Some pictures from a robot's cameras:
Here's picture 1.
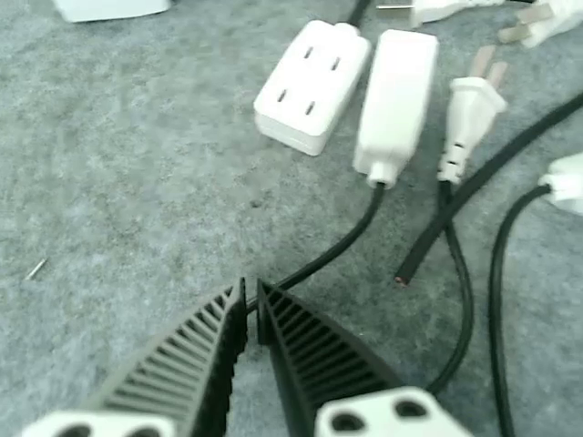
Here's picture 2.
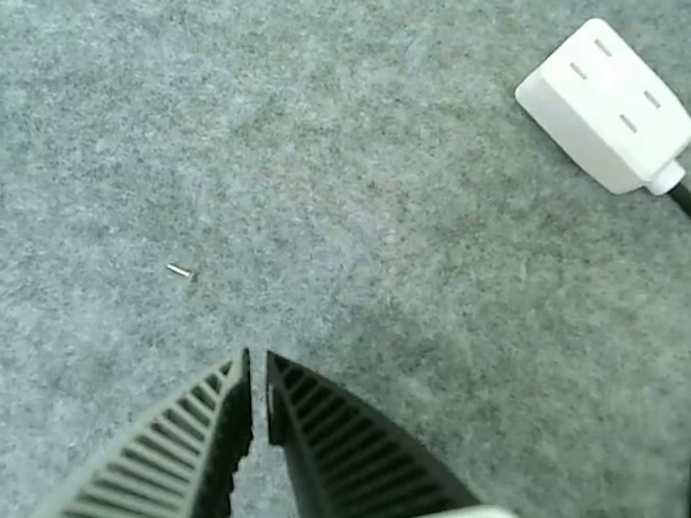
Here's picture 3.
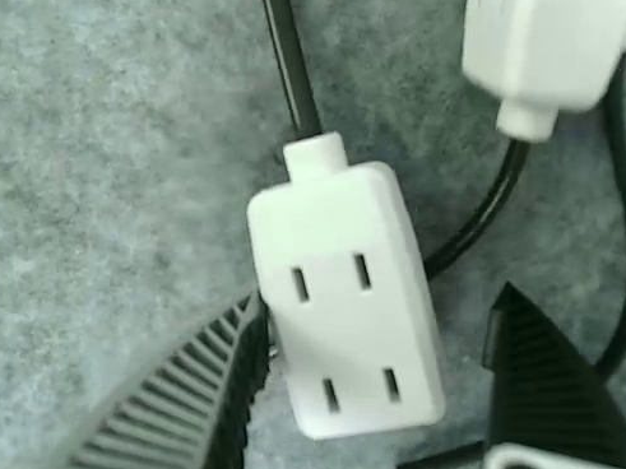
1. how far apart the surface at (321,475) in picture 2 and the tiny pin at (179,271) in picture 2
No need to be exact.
around 86mm
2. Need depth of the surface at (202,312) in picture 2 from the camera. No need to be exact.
around 160mm
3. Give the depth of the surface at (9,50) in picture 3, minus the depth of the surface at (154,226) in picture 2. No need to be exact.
-55mm
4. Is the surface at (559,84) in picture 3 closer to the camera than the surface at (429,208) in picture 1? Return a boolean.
true
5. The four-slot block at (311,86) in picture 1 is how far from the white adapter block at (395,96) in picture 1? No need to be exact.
around 29mm
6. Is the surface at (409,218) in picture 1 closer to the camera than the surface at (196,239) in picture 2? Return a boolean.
true
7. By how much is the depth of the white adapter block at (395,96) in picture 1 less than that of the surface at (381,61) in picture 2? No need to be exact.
52mm
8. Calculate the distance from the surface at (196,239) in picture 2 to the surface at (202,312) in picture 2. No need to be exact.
around 20mm
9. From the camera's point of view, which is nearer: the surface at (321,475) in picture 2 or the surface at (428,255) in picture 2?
the surface at (321,475) in picture 2
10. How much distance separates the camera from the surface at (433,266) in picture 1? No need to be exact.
around 135mm
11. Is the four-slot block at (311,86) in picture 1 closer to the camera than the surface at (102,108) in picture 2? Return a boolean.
true
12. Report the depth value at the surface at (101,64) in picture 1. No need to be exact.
around 159mm
